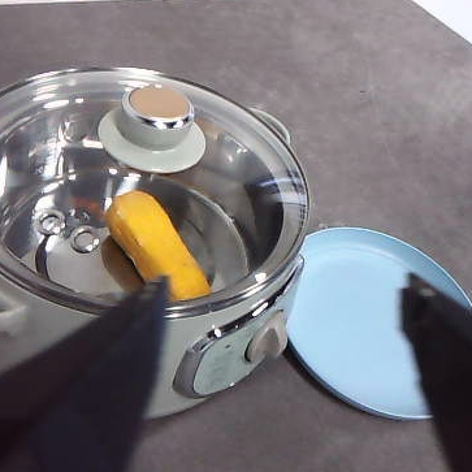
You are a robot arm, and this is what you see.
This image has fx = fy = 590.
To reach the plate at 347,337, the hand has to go right.
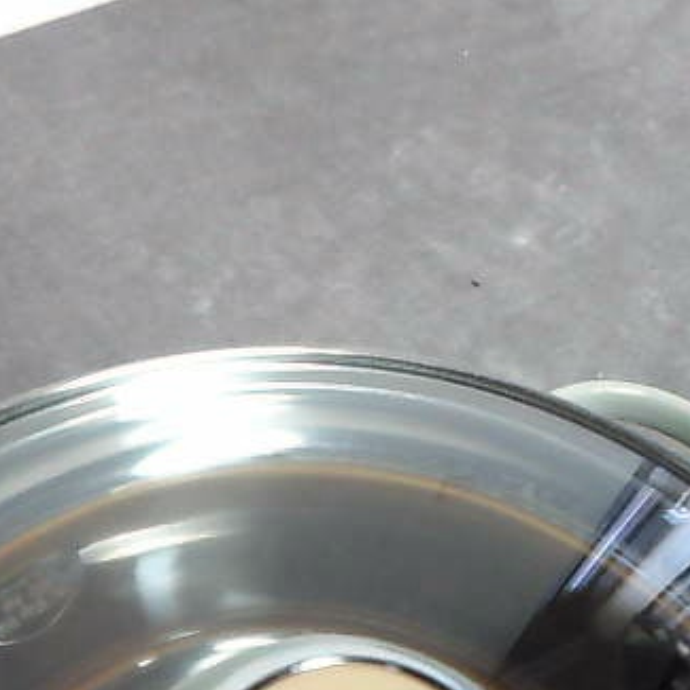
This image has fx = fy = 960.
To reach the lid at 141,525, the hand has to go left.
